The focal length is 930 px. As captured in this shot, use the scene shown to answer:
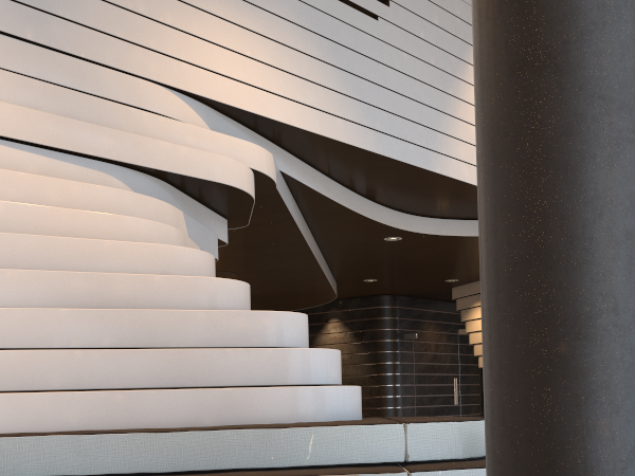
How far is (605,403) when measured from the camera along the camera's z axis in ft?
5.52

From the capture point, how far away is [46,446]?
357 centimetres

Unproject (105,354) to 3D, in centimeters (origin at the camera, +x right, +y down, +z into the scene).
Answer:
(-90, 50, 403)

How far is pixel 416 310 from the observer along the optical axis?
14919 millimetres

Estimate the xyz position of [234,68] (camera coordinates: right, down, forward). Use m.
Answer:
(-0.52, -1.05, 6.19)

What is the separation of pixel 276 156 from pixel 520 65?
5.17m

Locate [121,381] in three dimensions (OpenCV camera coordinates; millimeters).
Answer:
(-842, 615, 4023)

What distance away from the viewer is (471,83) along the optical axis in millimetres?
8503

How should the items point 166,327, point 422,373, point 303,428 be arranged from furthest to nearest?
point 422,373 > point 166,327 > point 303,428

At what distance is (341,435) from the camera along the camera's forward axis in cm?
371

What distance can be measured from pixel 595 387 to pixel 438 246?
8.87 metres

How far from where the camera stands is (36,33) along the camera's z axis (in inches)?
201

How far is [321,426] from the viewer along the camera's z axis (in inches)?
146

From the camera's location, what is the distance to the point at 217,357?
4158 millimetres

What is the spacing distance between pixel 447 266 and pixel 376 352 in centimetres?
330

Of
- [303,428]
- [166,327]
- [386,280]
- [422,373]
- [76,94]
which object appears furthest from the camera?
[422,373]

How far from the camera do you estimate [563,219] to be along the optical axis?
175 cm

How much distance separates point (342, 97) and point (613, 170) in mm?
5342

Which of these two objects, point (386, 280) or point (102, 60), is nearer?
point (102, 60)

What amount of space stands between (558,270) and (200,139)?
4.35 metres

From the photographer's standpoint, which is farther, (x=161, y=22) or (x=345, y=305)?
(x=345, y=305)

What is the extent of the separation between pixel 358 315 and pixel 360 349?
21.8 inches
